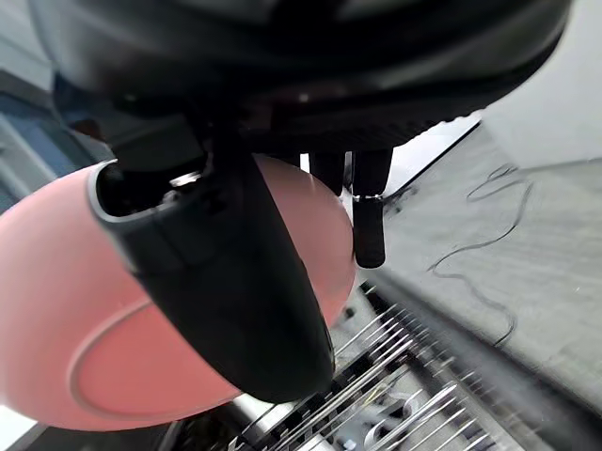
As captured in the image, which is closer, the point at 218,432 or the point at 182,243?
the point at 182,243

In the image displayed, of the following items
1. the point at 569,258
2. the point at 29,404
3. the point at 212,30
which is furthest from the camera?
the point at 569,258

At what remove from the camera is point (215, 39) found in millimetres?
40

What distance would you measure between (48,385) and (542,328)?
1.022 metres

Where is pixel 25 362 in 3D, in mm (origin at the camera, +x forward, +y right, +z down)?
(85, -85, 40)

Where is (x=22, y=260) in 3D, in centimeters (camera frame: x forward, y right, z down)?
(7.6, -7.6, 0.8)

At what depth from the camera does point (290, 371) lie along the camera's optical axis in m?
0.065

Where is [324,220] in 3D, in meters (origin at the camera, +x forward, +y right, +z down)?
(0.110, 0.008, -0.004)

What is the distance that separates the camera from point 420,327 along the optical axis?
338mm

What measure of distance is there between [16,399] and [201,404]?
0.257ft

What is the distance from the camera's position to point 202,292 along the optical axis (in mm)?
52

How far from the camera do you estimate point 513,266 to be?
40.88 inches

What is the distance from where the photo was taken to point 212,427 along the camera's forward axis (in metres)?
0.437

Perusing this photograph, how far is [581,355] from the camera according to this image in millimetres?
644

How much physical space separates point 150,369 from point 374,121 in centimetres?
11.6

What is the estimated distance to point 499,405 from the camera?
0.219m

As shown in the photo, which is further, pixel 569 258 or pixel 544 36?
pixel 569 258

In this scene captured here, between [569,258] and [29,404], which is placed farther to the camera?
[569,258]

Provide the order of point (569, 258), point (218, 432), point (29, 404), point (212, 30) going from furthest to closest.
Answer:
point (569, 258), point (218, 432), point (29, 404), point (212, 30)

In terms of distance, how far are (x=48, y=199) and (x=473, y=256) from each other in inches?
56.46

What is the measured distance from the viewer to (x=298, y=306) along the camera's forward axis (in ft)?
0.201

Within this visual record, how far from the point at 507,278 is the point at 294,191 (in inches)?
46.52

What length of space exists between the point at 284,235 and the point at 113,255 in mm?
52
